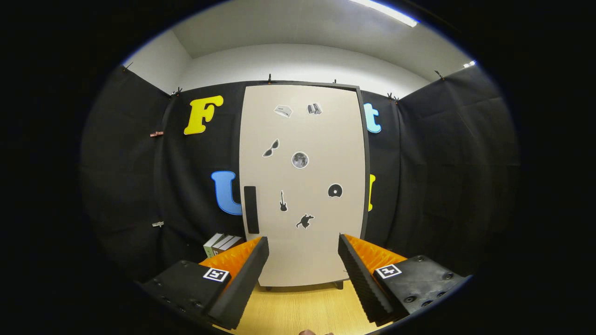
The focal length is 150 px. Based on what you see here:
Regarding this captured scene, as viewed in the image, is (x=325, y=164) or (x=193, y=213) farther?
(x=193, y=213)

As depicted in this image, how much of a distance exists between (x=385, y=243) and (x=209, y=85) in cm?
217.2

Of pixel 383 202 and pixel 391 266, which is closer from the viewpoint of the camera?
pixel 391 266

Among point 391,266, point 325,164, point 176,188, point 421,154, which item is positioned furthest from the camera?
point 421,154

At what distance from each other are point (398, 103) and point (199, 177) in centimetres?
171.2

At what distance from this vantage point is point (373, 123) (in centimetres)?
105.3

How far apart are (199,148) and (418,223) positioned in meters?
1.616

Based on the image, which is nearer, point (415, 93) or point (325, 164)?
point (325, 164)

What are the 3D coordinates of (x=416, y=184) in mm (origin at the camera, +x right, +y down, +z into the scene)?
(893, 93, 944)

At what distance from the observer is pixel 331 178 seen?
0.390m

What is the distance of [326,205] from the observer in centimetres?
38.7

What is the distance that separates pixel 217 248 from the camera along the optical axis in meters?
0.479

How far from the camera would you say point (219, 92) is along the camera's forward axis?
73.4 cm

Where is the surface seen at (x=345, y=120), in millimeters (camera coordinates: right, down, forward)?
(124, -173, 400)

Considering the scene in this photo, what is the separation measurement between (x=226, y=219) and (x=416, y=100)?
64.99 inches

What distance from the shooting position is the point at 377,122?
1066 millimetres

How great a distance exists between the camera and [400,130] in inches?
43.40

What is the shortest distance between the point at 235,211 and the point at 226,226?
139mm

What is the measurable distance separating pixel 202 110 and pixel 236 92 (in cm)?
24.9

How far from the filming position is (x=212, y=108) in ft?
2.393

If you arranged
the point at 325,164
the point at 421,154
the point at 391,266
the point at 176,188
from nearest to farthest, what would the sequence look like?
1. the point at 391,266
2. the point at 325,164
3. the point at 176,188
4. the point at 421,154

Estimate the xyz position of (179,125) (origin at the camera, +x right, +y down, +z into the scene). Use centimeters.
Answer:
(-77.4, -34.6, 68.6)

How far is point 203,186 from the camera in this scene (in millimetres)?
741
